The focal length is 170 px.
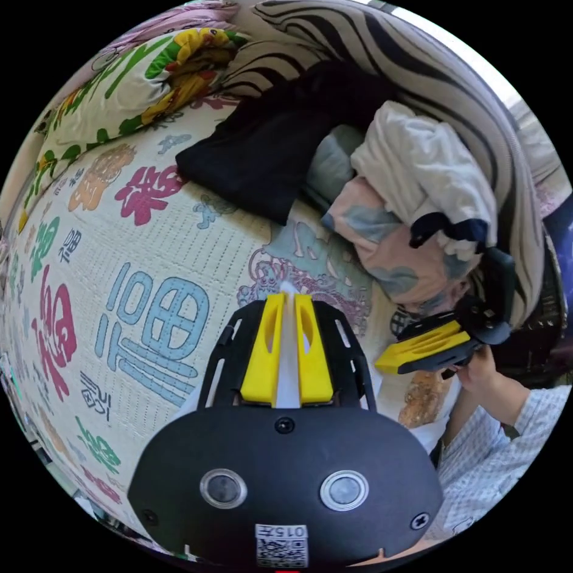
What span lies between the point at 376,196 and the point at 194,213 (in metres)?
0.222

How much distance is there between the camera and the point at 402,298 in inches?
8.35

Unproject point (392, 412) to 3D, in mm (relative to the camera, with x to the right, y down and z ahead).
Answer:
(163, 195, 189)

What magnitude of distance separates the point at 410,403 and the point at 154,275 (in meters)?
0.418

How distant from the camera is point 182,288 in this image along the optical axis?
16.8 cm

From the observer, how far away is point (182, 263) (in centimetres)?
17.3

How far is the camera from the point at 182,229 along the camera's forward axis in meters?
0.182

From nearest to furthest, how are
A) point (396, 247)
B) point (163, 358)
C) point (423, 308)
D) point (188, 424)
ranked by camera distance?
point (188, 424), point (163, 358), point (396, 247), point (423, 308)

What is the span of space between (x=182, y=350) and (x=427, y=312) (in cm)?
34.3

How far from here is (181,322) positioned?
0.527 feet

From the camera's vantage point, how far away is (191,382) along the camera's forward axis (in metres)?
0.149

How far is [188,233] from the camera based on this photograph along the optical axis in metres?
0.182

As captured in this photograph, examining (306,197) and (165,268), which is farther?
(306,197)

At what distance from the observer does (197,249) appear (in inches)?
7.12

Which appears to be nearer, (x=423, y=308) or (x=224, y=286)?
(x=224, y=286)

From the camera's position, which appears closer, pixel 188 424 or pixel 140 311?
pixel 188 424

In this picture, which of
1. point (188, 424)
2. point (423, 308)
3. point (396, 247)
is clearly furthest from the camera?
point (423, 308)

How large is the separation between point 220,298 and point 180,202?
144 millimetres

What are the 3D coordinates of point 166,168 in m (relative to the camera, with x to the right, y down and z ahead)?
(-0.194, -0.190, 0.196)

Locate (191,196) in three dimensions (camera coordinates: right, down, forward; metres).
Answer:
(-0.129, -0.123, 0.194)

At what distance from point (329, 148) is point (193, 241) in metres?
0.202

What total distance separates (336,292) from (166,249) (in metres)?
0.215

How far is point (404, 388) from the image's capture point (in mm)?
202
